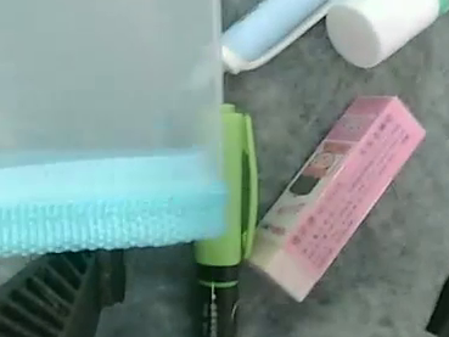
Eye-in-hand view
<question>Suppose the image is mirrored across its vertical midline. Is the pink eraser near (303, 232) then left or right of centre?</question>
<answer>left</answer>
<question>To keep the pink eraser in view, which half of the photo should you cover, the right or left?</question>
<answer>left</answer>
